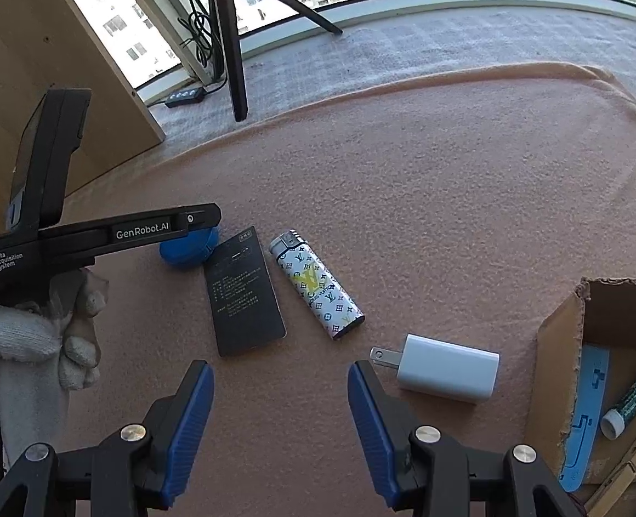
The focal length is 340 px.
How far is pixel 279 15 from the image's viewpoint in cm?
39.4

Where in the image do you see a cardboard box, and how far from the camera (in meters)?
(557,334), 0.122 meters

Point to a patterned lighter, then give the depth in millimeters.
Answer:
[316, 293], 203 millimeters

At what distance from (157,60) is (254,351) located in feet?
1.531

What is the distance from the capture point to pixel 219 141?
0.320 m

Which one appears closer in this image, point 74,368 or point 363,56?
point 74,368

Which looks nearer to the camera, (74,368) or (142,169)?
(74,368)

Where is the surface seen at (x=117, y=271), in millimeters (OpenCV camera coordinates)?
(-192, 10, 284)

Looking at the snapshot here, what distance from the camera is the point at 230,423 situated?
7.39 inches

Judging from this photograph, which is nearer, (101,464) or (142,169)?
(101,464)

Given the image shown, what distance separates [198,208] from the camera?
23.0 centimetres

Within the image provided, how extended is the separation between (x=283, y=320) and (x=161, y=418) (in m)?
0.137

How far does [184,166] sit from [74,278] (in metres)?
0.192

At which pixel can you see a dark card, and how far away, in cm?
[245,299], 22.6 cm

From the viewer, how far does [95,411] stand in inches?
8.58

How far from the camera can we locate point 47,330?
141 mm

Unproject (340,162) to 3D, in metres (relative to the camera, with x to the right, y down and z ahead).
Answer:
(0.019, -0.076, 0.261)

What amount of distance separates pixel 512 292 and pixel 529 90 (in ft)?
0.684

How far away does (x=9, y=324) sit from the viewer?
11.9cm

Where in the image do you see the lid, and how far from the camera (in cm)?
[187,249], 24.5 cm

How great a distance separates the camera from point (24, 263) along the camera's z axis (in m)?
0.118

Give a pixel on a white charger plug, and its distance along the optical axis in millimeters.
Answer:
(448,367), 138 millimeters
